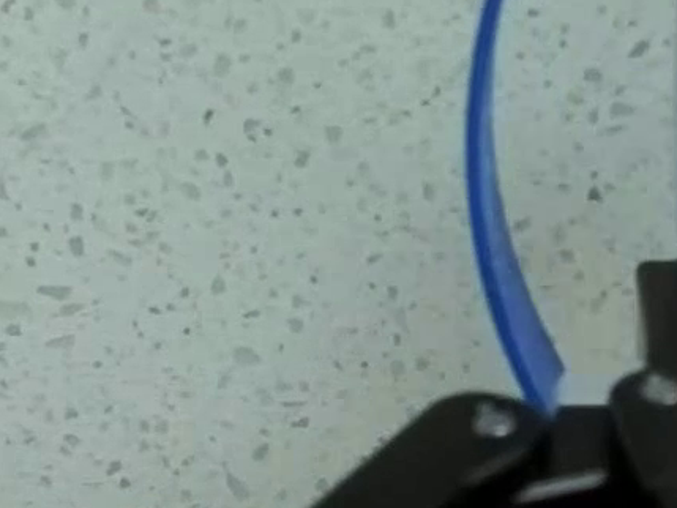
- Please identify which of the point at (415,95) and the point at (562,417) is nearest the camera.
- The point at (562,417).
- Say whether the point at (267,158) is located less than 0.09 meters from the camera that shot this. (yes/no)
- No.
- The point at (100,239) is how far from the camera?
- 0.234 meters.
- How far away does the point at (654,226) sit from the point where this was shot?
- 0.201 meters.
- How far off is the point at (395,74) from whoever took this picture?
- 0.205 meters.
